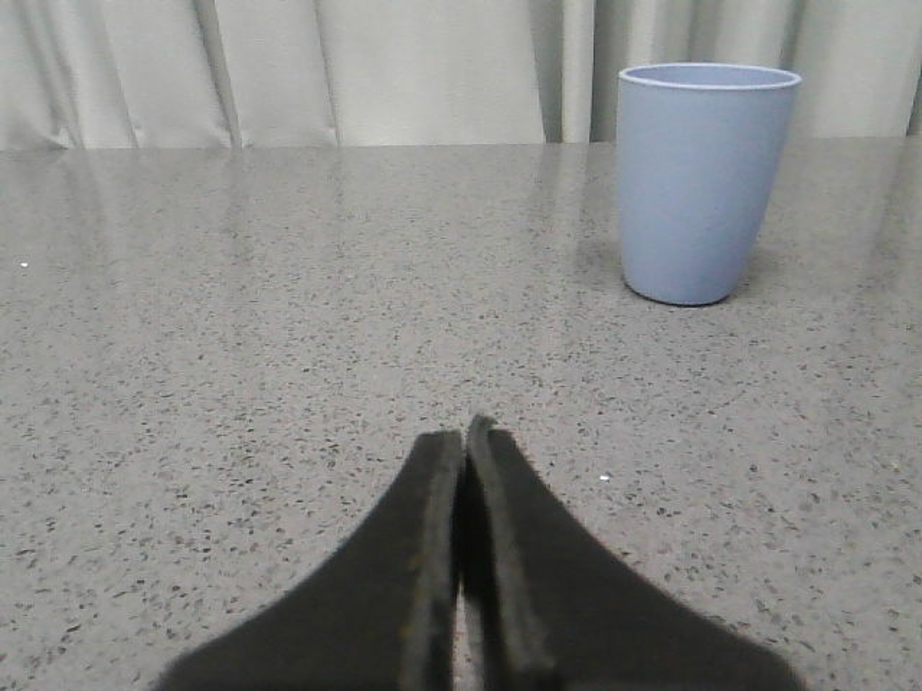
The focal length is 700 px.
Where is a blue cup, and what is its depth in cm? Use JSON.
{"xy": [702, 182], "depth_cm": 31.0}
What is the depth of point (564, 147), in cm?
65.6
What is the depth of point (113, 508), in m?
0.221
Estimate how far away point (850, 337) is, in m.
0.319
